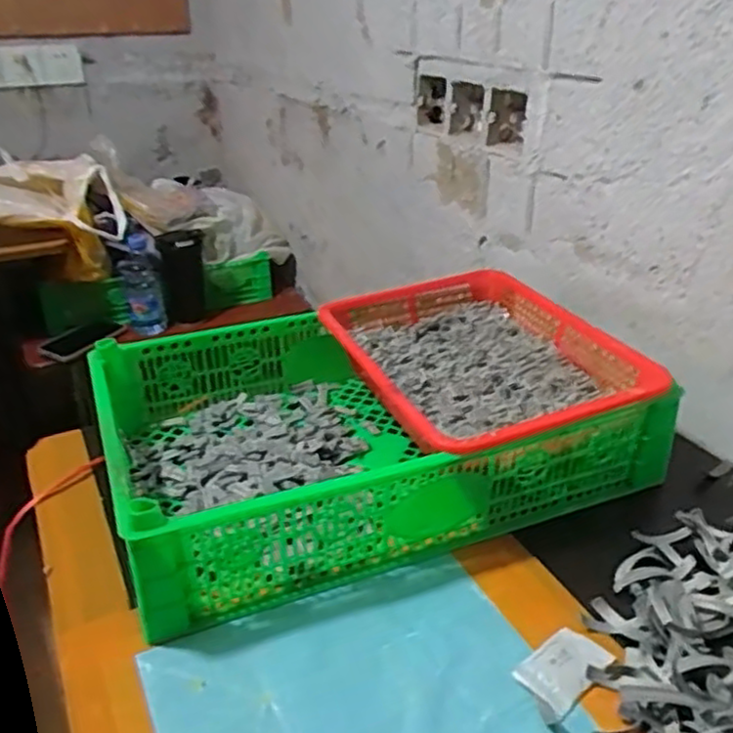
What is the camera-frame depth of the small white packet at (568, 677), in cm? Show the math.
Opposite edges: (611, 653), (545, 723)
Actual span across the line of sight ≈ 6.4 cm
Apparent span = √((611 − 545)² + (723 − 653)²) = 96 px
Focal length ≈ 720 px
Distance = focal length × actual span / apparent span = 720 × 6.4 / 96 = 48.0 cm
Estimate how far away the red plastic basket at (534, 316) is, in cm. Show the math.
Opposite edges: (318, 309), (671, 384)
Actual span across the line of sight ≈ 35.4 cm
Apparent span = √((671 − 318)² + (384 − 309)²) = 361 px
Distance = focal length × actual span / apparent span = 720 × 35.4 / 361 = 70.6 cm
